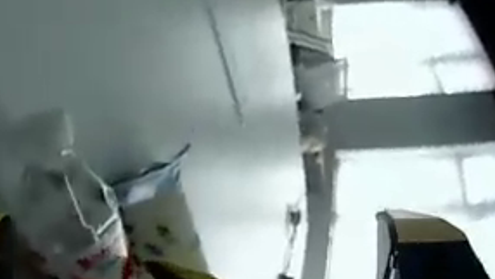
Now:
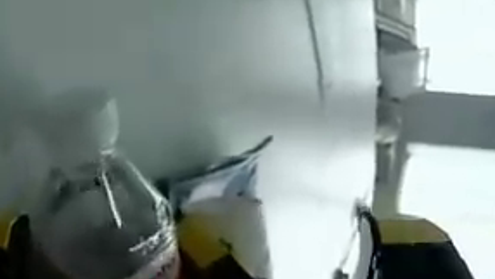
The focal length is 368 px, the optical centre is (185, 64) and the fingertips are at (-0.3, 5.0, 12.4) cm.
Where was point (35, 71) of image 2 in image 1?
out of view
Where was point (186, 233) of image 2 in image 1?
[130, 219]
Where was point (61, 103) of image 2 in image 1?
[23, 122]
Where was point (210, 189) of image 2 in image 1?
[144, 191]
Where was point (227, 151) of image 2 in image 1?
[155, 157]
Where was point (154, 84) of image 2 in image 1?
[92, 104]
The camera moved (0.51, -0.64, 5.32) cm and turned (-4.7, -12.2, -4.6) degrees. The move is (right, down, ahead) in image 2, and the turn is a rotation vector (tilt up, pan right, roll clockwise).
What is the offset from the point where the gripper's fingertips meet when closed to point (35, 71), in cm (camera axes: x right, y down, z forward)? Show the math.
In image 1: out of view, so can't triangulate
Depth ≈ 14.9 cm
Right of the camera ≈ -6.5 cm
Down from the camera ≈ 0.3 cm
Offset = (right, down, depth) - fingertips = (-6.5, 0.3, 14.9) - (-0.3, 5.0, 12.4) = (-6.2, -4.7, 2.5) cm
Between the fingers? no
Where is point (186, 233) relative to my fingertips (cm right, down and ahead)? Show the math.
In image 1: (130, 219)
Lens distortion: large, but it mostly cancels out here
Corrected for the turn = (130, 219) rotated by (4.7, 12.2, 4.6) degrees = (199, 181)
Disparity in y = 181 - 233 = -52 px
Pixels from centre = 181 - 64 = 117 px
Depth = (focal length × move down - pixels from centre × move ahead) / disparity = (368 × (-0.64) - 117 × 5.32) / (-52) = (-235.52 - 622.44) / (-52) = -857.96 / (-52) = 16.5 cm
Right of the camera ≈ 0.0 cm
Down from the camera ≈ 8.1 cm
Offset = (right, down, depth) - fingertips = (0.0, 8.1, 16.5) - (-0.3, 5.0, 12.4) = (0.3, 3.1, 4.1) cm
Between the fingers? no
